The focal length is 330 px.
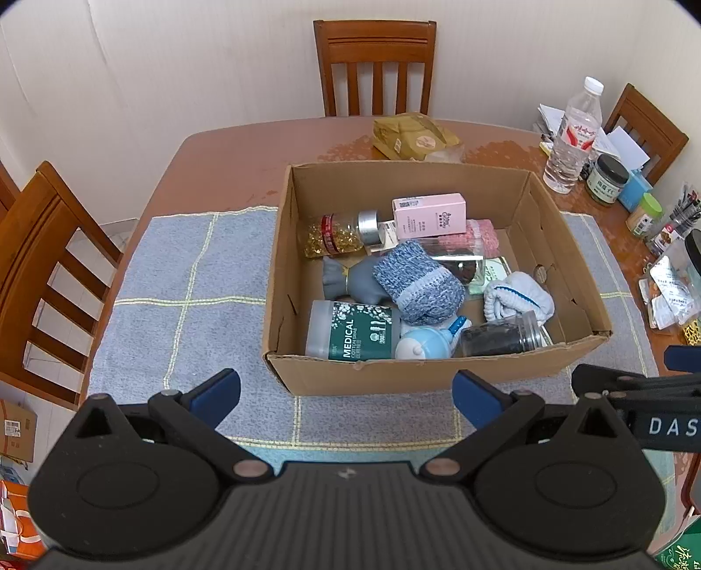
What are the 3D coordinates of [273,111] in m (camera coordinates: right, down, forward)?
(-0.249, -0.619, 0.954)

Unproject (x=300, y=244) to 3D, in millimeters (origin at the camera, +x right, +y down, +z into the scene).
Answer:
(-50, -55, 346)

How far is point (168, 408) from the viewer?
8.0 centimetres

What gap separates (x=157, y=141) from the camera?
981 millimetres

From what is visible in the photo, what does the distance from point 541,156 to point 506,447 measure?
63.1cm

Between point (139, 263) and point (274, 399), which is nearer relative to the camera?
point (274, 399)

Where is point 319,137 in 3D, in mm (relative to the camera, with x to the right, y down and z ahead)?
(-47, -266, 504)

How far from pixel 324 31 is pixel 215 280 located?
810 millimetres

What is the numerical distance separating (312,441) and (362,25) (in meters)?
0.999

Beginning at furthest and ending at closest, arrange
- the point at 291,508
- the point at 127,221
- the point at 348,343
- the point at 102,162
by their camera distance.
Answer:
the point at 127,221 > the point at 102,162 > the point at 348,343 > the point at 291,508

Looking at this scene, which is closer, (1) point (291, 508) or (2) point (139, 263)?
(1) point (291, 508)

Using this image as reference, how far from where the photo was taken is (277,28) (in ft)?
2.319

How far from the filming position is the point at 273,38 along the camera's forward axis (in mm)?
734

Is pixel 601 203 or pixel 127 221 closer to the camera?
pixel 601 203

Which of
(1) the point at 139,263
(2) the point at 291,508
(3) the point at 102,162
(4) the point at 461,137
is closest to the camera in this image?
(2) the point at 291,508

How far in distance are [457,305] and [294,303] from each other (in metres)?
0.146

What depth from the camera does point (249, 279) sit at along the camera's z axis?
0.345m

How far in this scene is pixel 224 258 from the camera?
363 mm

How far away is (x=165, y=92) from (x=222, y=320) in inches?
39.50

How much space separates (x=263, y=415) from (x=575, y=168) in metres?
0.541

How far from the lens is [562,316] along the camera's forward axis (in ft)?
0.897

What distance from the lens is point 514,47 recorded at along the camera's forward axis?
0.728 m

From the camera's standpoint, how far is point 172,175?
1.529ft
